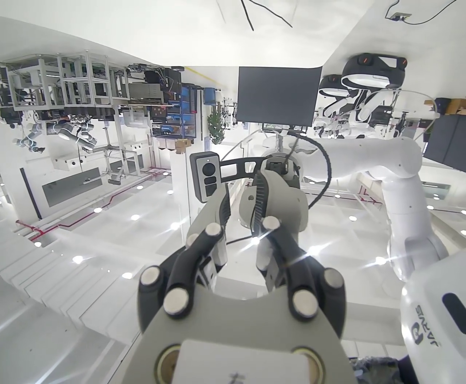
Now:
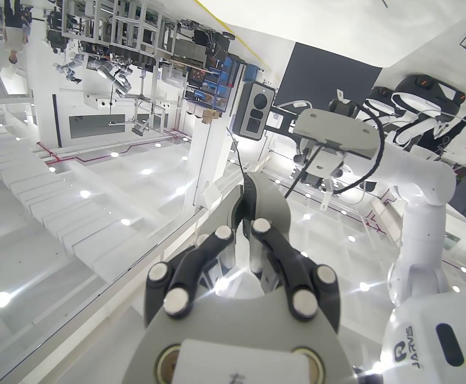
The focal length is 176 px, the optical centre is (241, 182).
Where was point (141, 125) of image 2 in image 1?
[116, 174]
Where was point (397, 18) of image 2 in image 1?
[309, 28]
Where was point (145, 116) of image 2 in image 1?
[118, 163]
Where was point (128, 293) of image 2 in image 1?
hidden
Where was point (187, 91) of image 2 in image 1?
[153, 129]
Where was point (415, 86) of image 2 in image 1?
[359, 65]
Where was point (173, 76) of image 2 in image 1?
[136, 118]
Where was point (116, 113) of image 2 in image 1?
[89, 169]
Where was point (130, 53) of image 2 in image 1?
[87, 110]
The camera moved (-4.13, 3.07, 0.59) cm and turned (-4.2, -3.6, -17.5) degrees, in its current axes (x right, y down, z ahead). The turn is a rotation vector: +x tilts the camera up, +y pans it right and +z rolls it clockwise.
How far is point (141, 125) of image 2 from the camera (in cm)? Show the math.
In image 1: (116, 174)
Lens distortion: too large to triangulate
Depth by eye ≈ 499.6 cm
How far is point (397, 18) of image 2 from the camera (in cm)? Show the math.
In image 1: (309, 28)
Lens distortion: too large to triangulate
Depth by eye ≈ 27.9 cm
